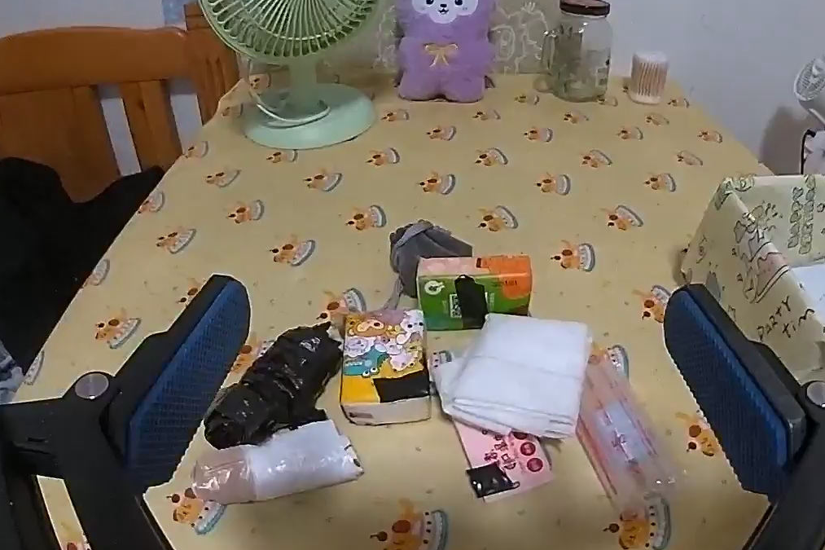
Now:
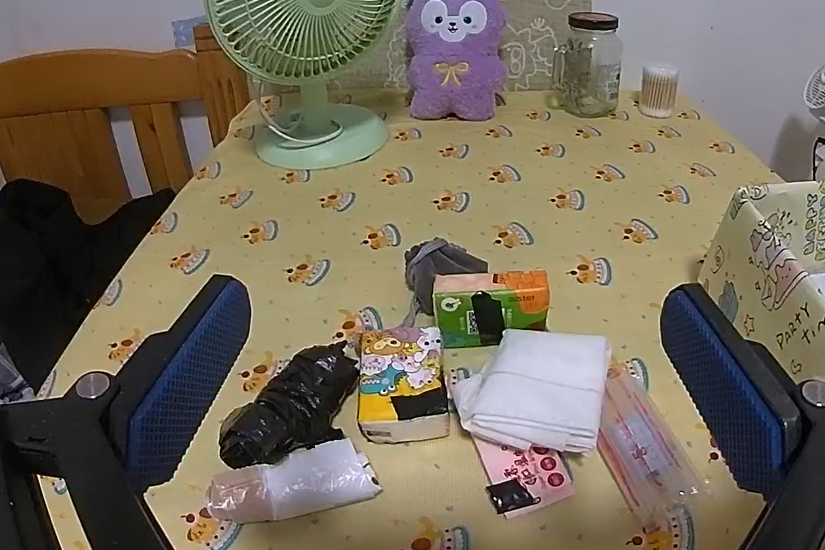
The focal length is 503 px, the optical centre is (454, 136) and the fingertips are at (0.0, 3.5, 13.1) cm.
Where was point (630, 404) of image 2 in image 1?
[610, 392]
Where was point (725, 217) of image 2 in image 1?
[710, 207]
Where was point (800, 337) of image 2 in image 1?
[780, 331]
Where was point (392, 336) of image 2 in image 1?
[376, 318]
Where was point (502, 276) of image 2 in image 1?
[486, 260]
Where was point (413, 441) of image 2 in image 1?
[395, 424]
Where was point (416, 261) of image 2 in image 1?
[401, 244]
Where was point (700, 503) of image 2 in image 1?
[678, 492]
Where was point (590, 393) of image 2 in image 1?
[571, 379]
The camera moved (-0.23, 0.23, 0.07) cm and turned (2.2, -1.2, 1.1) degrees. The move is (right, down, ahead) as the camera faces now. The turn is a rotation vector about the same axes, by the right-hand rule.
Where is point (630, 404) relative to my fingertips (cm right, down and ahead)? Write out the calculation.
Same point in image 1: (610, 392)
Lens distortion: too large to triangulate
Depth by eye ~ 24.9 cm
Right of the camera ~ 10.2 cm
Down from the camera ~ 15.5 cm
Offset = (right, down, depth) - fingertips = (10.2, 15.5, 24.9) - (0.0, 3.5, 13.1) = (10.2, 12.0, 11.8) cm
Is that point where the fingertips would close? no
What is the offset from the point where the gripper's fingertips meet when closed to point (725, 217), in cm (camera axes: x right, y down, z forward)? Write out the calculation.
Same point in image 1: (710, 207)
Lens distortion: too large to triangulate
Depth by eye ~ 31.7 cm
Right of the camera ~ 19.2 cm
Down from the camera ~ 5.7 cm
Offset = (right, down, depth) - fingertips = (19.2, 5.7, 31.7) - (0.0, 3.5, 13.1) = (19.2, 2.2, 18.6) cm
Is that point where the fingertips would close? no
